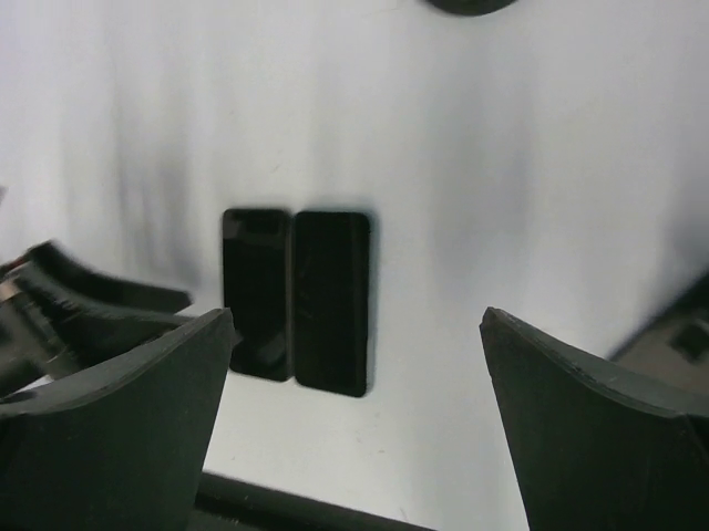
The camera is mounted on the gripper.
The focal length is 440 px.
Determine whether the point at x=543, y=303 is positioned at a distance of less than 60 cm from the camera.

Yep.

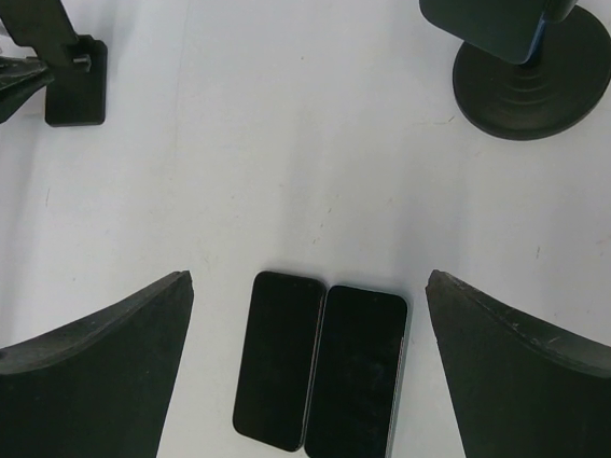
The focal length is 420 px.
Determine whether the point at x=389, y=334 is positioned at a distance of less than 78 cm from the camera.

Yep.

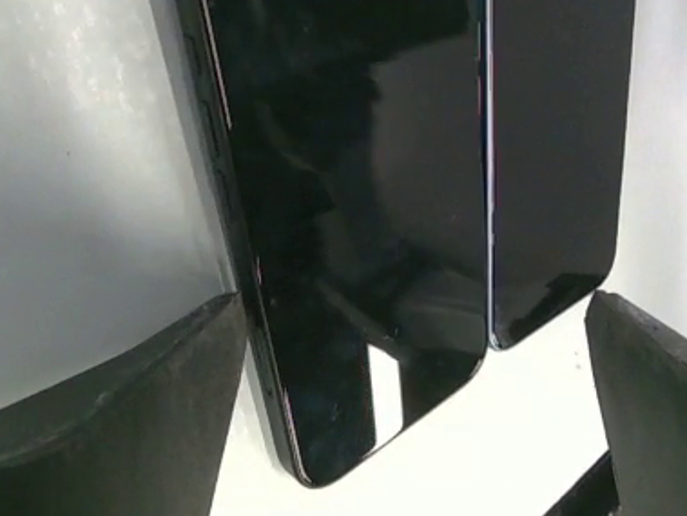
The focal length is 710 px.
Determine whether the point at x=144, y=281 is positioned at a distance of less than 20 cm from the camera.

Yep.

